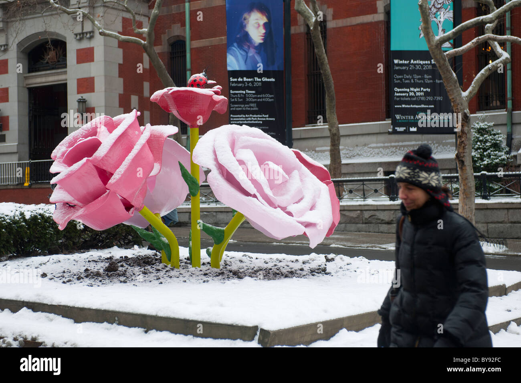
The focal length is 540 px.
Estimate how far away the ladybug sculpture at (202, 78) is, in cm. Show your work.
Endpoints: (187, 81), (216, 83)
Physical size ≈ 38.9 cm
Size in pixels = √((216 - 187)² + (83 - 81)²) = 29 px
Distance = focal length × physical size / size in pixels = 540 × 38.9 / 29 = 724.3 cm
